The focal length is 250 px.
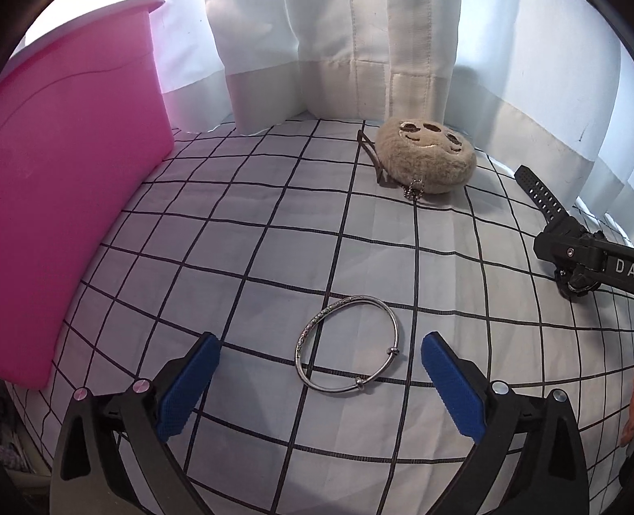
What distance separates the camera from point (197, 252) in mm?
149

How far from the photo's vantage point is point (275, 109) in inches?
8.92

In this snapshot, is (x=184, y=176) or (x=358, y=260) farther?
(x=184, y=176)

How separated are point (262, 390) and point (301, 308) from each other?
0.151 feet

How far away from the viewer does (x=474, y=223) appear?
0.498ft

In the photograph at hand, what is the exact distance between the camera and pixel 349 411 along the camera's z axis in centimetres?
9.5

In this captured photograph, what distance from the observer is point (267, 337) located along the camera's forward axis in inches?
4.60

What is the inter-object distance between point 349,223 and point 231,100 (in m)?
0.183

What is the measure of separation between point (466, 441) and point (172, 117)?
0.393 metres

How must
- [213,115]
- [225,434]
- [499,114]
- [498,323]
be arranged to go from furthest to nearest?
[213,115]
[499,114]
[498,323]
[225,434]

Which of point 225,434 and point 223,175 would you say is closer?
point 225,434

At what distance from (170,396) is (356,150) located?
214 millimetres

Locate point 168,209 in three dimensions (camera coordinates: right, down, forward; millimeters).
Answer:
(-121, -39, 176)

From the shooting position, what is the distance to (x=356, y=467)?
7.9 centimetres

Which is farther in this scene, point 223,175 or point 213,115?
point 213,115

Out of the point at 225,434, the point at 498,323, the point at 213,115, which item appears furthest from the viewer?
the point at 213,115

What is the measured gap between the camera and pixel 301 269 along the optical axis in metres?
0.138

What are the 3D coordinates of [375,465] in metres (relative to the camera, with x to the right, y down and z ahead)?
(0.025, 0.090, 0.079)

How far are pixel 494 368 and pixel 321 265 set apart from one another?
4.45 inches

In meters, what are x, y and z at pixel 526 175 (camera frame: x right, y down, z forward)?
(0.199, -0.079, 0.166)

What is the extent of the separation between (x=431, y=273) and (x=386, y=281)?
0.027 meters

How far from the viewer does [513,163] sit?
0.581ft

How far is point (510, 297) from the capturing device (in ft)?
0.389
